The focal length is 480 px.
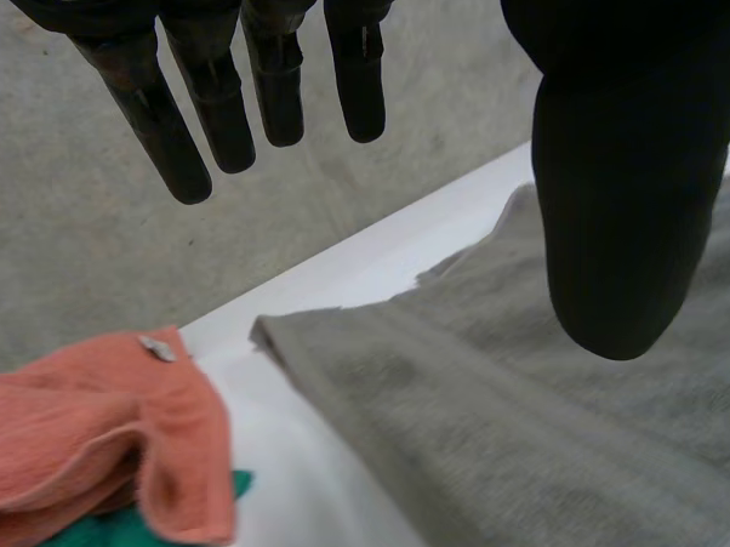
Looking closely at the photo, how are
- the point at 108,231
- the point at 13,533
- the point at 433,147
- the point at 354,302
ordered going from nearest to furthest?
the point at 13,533
the point at 354,302
the point at 108,231
the point at 433,147

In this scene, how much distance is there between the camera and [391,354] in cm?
35.0

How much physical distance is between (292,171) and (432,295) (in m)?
0.370

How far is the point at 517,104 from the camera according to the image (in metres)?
0.840

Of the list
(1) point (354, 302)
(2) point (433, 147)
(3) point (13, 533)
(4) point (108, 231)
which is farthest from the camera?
(2) point (433, 147)

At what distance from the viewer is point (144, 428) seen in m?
0.253

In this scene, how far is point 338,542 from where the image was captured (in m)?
0.229

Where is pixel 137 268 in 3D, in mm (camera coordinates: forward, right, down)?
(642, -308, -6)

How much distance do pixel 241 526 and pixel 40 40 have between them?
23.68 inches

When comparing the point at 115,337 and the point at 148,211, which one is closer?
the point at 115,337

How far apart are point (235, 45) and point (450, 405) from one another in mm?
574

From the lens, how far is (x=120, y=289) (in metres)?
0.638

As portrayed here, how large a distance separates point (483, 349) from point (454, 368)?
0.027 m

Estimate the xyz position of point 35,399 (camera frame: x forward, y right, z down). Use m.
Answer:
(0.301, -0.211, 0.081)

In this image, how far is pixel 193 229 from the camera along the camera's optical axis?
66.3 cm

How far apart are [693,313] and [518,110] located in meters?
0.636

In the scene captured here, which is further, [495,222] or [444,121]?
[444,121]

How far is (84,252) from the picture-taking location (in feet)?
2.015

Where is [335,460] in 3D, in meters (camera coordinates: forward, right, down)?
(0.284, -0.018, 0.112)

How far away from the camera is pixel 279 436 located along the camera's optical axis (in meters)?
0.324

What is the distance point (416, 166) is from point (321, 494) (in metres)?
0.609

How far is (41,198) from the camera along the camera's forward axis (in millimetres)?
586

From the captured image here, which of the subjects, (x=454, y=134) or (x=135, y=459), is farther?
(x=454, y=134)
